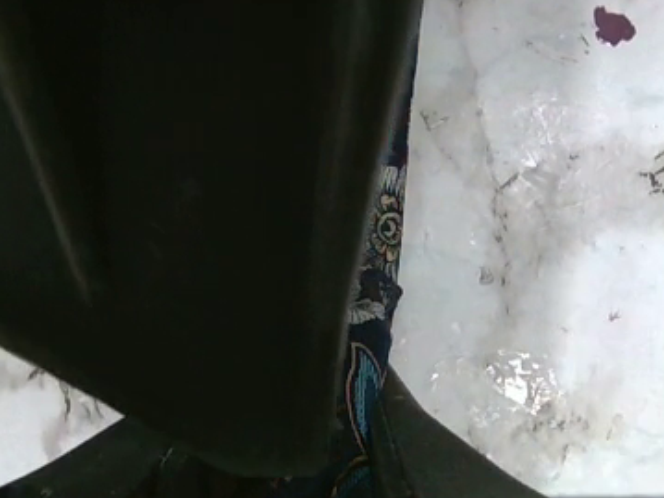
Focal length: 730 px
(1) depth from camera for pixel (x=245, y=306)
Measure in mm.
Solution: approximately 66 millimetres
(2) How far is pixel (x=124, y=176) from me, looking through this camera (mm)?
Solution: approximately 57 millimetres
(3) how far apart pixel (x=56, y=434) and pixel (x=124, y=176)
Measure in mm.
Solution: approximately 114 millimetres
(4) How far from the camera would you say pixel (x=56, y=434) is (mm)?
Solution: approximately 153 millimetres
